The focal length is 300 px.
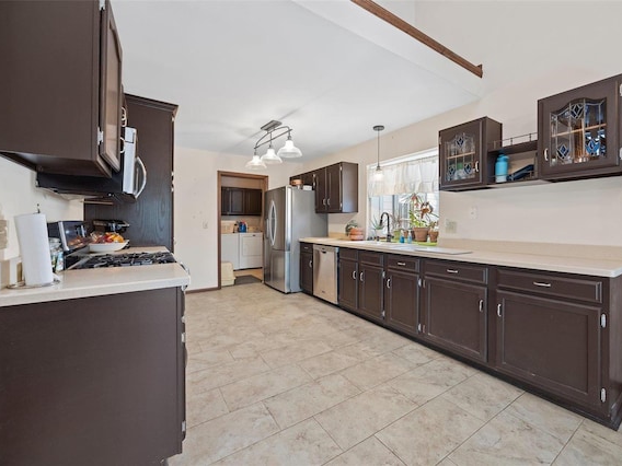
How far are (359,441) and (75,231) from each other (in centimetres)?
240

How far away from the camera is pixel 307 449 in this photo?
1.52 meters

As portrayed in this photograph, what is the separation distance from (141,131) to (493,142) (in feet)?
10.3

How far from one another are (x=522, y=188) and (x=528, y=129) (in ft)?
1.68

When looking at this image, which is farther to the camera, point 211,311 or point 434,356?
point 211,311

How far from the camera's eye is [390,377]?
7.20ft

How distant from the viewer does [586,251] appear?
2.13 meters

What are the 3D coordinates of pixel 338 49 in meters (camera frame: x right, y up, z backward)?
(0.20, 1.27, -2.05)

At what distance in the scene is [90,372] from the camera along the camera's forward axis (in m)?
1.20

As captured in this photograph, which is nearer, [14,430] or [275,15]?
[14,430]

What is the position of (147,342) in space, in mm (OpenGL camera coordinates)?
(-698, -471, -1298)

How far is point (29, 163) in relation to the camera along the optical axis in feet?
4.64

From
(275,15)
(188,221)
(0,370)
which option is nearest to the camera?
(0,370)

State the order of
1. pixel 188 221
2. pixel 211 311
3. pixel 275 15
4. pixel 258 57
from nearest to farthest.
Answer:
pixel 275 15, pixel 258 57, pixel 211 311, pixel 188 221

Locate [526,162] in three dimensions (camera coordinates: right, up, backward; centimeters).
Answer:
(188, 62, -252)

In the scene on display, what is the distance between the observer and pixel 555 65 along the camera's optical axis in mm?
2311

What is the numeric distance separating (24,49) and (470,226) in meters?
3.28

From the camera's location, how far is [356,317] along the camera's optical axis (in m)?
3.58

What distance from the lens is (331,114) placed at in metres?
3.28

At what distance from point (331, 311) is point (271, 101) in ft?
8.48

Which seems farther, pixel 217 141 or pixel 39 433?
pixel 217 141

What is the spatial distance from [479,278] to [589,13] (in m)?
2.10

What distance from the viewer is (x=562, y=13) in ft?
7.36
